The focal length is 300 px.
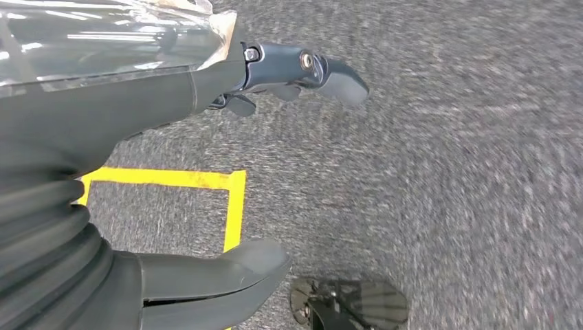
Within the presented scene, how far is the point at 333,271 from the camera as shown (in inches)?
12.46

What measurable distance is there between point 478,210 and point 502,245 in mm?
36

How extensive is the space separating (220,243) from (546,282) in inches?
12.96

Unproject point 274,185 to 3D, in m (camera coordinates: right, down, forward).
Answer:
(-0.022, 0.021, 0.354)

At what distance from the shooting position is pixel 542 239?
0.262 m

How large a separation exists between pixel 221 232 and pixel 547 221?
336 mm

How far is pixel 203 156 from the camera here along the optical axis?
39.3cm

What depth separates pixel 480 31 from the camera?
307mm

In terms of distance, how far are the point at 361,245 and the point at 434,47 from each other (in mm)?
227

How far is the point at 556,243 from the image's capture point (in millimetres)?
258

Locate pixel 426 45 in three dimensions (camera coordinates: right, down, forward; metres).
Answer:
(0.146, -0.134, 0.322)

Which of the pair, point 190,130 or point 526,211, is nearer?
point 526,211

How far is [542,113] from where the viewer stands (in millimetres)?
277

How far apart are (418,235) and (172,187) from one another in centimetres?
31.1

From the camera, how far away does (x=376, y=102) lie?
33.1 cm

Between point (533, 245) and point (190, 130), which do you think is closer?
point (533, 245)

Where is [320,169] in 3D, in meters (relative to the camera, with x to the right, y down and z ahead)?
(0.031, 0.002, 0.339)

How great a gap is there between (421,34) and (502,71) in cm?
9.1

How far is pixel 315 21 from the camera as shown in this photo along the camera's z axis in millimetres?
372

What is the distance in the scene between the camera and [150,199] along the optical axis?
41.0cm
